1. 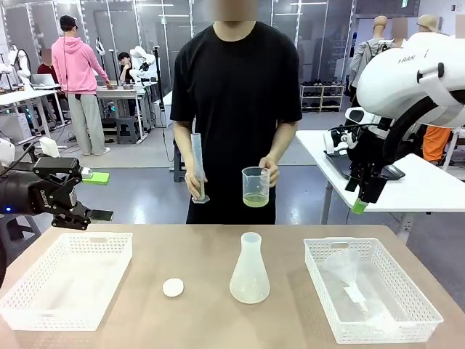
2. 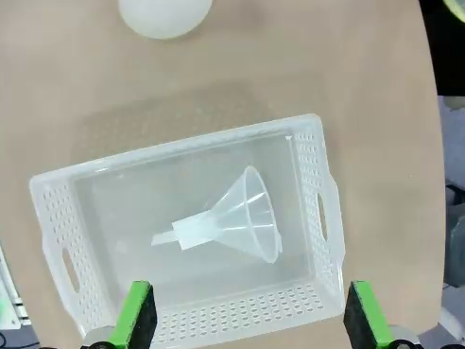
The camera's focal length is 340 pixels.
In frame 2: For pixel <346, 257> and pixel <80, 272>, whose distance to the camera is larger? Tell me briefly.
That's pixel <346, 257>.
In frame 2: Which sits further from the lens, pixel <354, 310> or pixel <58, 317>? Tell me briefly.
I think pixel <58, 317>.
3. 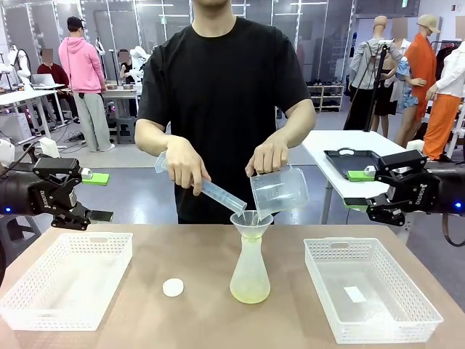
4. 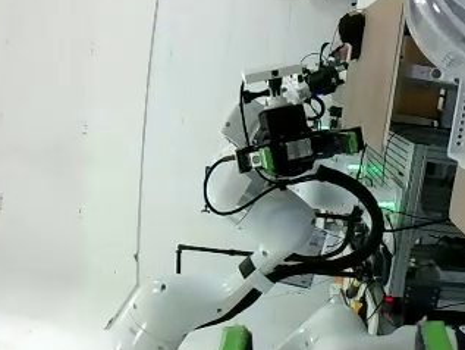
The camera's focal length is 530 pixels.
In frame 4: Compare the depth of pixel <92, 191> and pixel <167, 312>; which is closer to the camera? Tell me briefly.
It's pixel <167, 312>.
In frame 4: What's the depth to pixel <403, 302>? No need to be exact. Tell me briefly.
Its depth is about 74 in.
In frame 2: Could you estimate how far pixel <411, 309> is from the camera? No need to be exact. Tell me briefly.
Somewhere near 17 in.
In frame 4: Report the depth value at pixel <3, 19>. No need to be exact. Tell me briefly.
Around 190 in.
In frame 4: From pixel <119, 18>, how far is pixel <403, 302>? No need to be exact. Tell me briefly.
It's about 154 in.
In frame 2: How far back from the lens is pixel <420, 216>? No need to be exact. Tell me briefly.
About 16 in.
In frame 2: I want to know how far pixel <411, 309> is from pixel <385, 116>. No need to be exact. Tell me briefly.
11 in
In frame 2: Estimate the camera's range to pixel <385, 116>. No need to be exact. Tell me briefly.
Estimated at 15 in.
